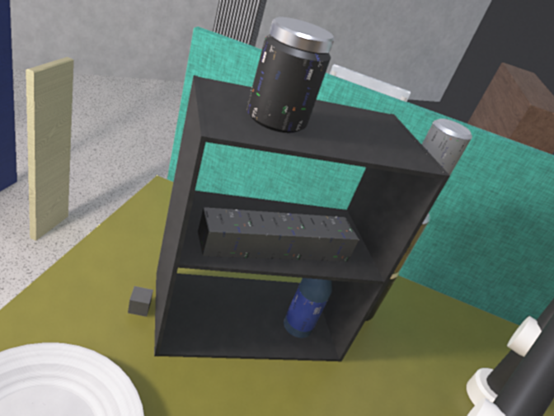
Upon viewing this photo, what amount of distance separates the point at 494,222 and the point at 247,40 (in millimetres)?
1358

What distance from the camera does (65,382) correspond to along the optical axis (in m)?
0.54

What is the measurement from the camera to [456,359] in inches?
30.71

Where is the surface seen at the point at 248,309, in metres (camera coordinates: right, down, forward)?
(-0.045, 0.162, 0.725)

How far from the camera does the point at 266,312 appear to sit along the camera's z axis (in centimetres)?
73.2

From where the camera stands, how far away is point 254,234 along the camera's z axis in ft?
1.79

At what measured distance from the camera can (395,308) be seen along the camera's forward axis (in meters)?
0.84

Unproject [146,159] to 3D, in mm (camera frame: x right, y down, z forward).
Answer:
(-795, -293, 2741)

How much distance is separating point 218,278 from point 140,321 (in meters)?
0.15

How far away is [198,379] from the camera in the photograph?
1.986 ft

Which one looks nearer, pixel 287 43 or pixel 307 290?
pixel 287 43

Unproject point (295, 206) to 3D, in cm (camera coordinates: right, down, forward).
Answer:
(2.8, -0.2, 69.5)

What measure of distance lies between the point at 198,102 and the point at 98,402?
0.37 m

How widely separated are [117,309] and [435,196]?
0.46 metres

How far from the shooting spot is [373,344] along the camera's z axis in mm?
752

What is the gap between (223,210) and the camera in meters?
0.56

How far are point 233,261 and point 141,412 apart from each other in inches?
8.04

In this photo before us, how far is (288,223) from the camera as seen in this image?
0.58 meters

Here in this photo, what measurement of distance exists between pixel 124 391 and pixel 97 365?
1.95 inches
